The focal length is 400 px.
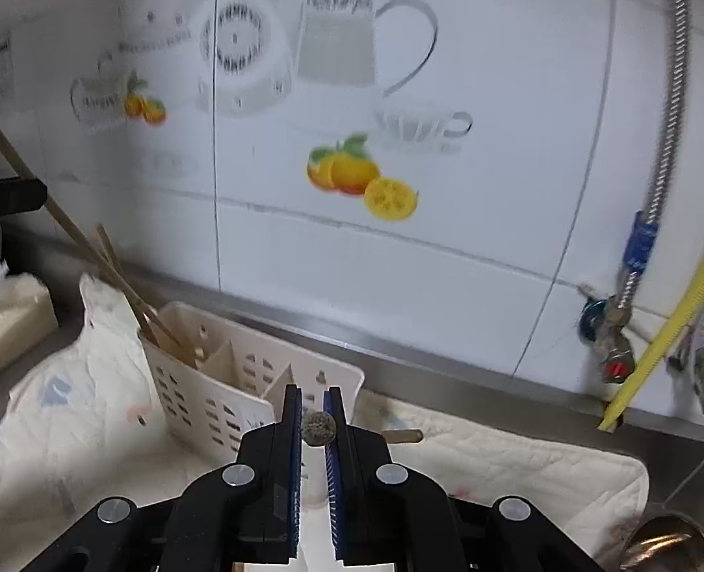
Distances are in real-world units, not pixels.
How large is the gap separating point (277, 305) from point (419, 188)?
0.199m

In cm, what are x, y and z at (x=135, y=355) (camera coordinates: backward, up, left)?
(-45.2, -8.9, 27.5)

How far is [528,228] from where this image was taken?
30.4 centimetres

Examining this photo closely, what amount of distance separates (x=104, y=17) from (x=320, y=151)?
0.304m

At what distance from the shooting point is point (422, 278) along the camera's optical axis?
1.168 ft

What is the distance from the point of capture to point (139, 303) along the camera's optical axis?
29.0cm

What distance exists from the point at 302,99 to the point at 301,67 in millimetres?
28

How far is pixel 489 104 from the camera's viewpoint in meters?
0.268

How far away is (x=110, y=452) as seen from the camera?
344mm

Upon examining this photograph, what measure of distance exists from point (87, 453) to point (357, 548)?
16.23 inches

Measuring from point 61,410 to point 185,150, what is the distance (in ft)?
1.102

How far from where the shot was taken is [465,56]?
0.256m

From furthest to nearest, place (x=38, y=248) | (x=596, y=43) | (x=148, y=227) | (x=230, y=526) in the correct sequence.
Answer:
1. (x=38, y=248)
2. (x=148, y=227)
3. (x=596, y=43)
4. (x=230, y=526)

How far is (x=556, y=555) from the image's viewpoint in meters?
0.051

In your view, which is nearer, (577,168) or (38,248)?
(577,168)

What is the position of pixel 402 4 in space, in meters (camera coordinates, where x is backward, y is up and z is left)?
(-0.248, 0.213, -0.045)

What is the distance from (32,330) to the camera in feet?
1.480

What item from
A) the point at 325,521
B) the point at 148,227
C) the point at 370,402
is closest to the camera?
the point at 325,521

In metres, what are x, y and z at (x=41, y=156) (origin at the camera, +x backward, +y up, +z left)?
(-0.435, 0.197, 0.449)

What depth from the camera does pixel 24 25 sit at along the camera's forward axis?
0.327 meters

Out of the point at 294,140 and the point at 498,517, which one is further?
the point at 294,140

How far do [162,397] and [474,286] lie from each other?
1.016 feet

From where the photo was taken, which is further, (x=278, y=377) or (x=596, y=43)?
(x=278, y=377)
